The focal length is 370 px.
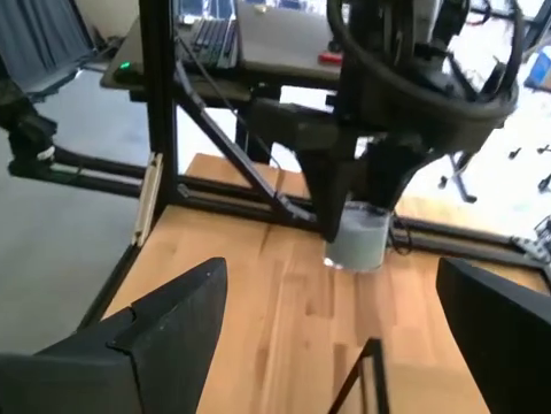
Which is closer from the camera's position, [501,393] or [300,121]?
[501,393]

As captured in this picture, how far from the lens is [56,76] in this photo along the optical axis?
283.6cm

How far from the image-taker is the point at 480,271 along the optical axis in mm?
89

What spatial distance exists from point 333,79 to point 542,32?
331.2cm

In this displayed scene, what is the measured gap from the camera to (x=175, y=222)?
0.667 meters

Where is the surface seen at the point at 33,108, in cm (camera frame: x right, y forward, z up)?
(-40.2, 65.0, 16.4)

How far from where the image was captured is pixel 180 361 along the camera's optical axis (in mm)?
76

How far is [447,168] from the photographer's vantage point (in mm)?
2648

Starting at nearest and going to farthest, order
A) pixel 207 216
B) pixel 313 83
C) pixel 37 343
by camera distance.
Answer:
pixel 207 216 < pixel 313 83 < pixel 37 343

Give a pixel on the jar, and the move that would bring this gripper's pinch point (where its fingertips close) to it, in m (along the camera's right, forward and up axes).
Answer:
[362,239], offset (0.046, 0.166, -0.006)

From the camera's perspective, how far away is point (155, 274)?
576 millimetres

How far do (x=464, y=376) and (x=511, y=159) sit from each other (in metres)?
3.152

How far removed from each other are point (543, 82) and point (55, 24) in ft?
10.351

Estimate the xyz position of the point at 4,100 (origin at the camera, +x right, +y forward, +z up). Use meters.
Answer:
(-0.417, 0.604, 0.164)

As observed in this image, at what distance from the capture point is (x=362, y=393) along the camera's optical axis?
328 mm

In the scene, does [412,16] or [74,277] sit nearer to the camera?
[412,16]

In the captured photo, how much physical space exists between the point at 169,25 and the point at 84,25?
3.109 metres

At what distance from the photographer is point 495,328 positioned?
77 mm
